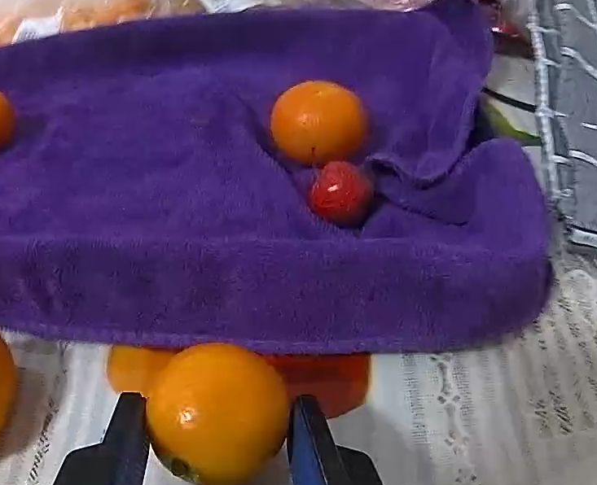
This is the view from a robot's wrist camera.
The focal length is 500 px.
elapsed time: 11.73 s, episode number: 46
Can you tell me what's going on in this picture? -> A gripper is at a round orange fruit in front of a purple cloth that has another orange fruit and a small red fruit-like object lying on it.
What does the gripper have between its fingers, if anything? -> It has a round orange fruit between its fingers.
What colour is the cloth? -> The cloth is purple.
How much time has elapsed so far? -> 11.73 s have elapsed.
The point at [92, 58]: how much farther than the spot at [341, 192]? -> 11.8 cm.
